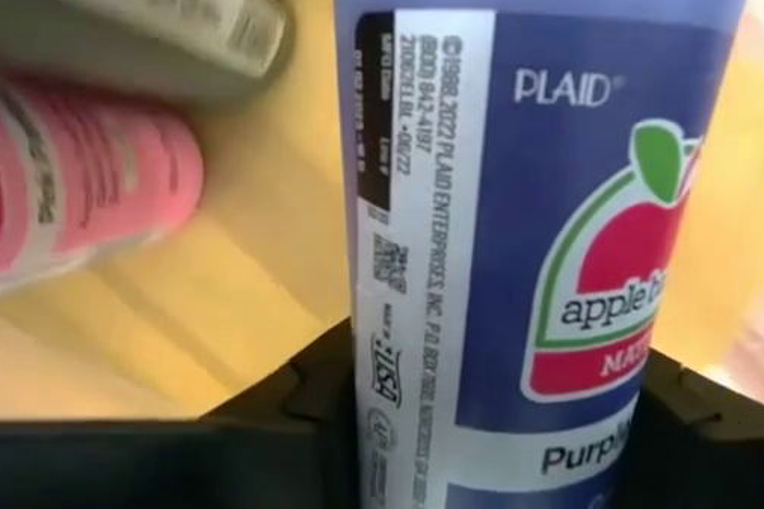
Work out where to send the fingers, relative to themselves, to reach the purple paint bottle near (547, 224).
right: 0.3 cm, up: 3.9 cm, back: 4.6 cm
Which way and how far, on each of its three axes, should the hand travel to reach the pink bottle near (71, 177)?
left: 9.5 cm, up: 2.8 cm, forward: 1.9 cm
